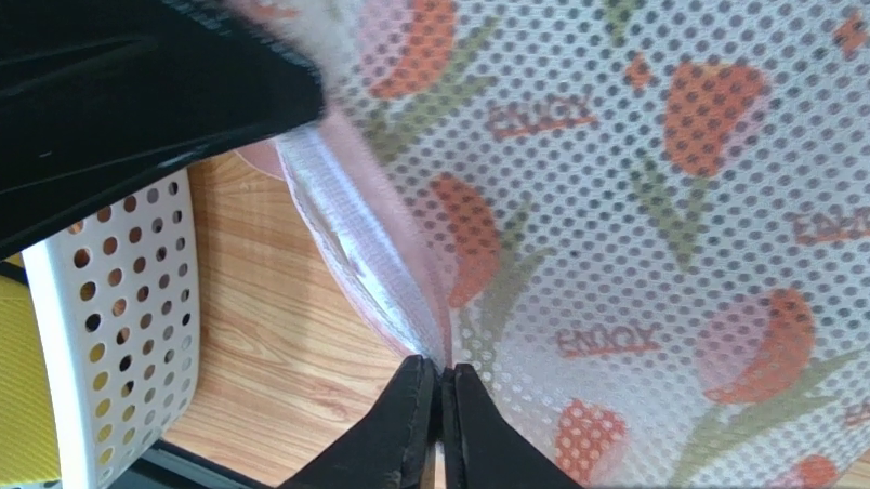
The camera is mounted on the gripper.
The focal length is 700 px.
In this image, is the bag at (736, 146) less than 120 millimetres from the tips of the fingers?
yep
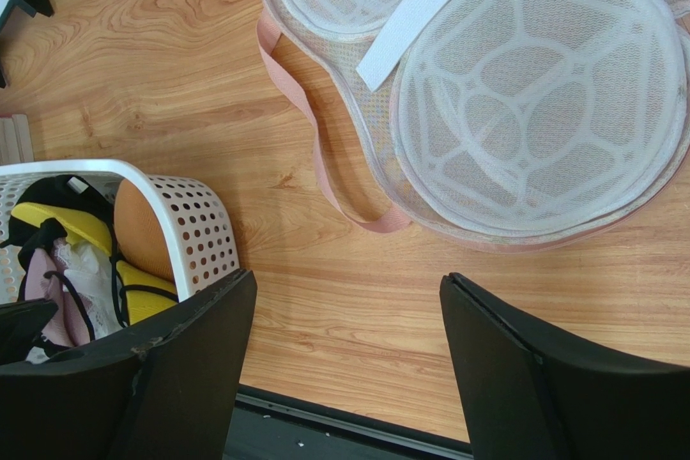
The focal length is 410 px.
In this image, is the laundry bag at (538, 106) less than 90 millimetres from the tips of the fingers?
nope
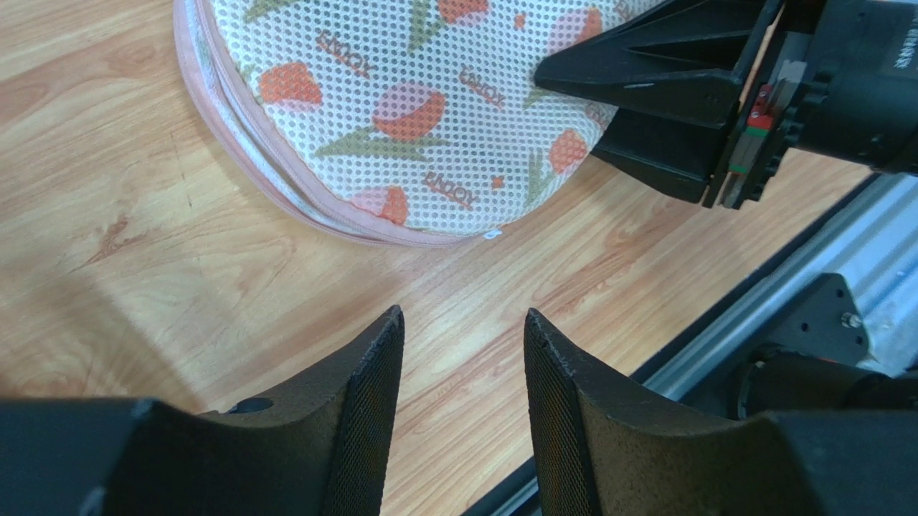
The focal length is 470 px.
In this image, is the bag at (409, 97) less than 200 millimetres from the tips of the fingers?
yep
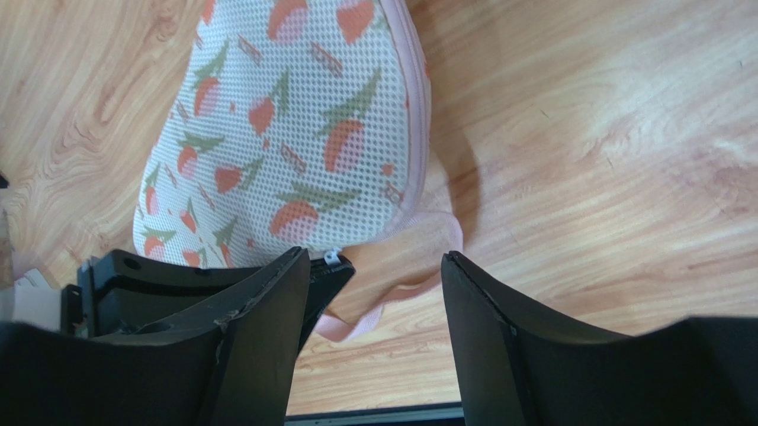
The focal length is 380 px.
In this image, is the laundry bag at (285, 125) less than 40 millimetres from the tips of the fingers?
nope
